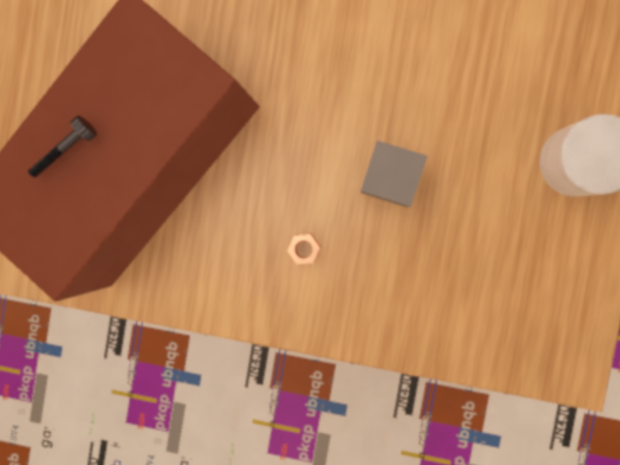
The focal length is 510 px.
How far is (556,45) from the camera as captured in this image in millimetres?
337

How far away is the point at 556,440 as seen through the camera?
1067 millimetres

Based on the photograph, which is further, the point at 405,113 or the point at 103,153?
the point at 405,113

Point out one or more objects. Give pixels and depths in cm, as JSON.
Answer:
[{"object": "nut", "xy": [294, 249], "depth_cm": 34.9}, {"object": "box", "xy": [118, 171], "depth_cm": 29.4}, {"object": "bolt", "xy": [64, 145], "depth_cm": 28.7}, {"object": "cylinder", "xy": [592, 157], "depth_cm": 29.9}, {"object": "cube", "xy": [393, 174], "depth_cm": 31.7}]

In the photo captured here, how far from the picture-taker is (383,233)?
351mm

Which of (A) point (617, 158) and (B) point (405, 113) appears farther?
(B) point (405, 113)

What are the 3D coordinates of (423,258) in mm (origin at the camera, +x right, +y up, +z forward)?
(78, -18, 349)

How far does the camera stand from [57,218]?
299 mm

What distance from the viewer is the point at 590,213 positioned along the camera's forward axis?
33.8 cm

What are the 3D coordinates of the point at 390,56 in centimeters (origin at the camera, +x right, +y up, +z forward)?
(5.5, 12.0, 34.7)

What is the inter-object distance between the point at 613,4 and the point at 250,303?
313 mm

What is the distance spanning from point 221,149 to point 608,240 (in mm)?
266

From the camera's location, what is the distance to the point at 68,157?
11.70 inches

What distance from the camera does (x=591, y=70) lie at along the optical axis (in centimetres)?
33.5

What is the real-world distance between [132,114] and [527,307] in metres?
0.28

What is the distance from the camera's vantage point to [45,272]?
0.986 ft

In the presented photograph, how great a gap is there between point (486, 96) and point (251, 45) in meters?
0.16
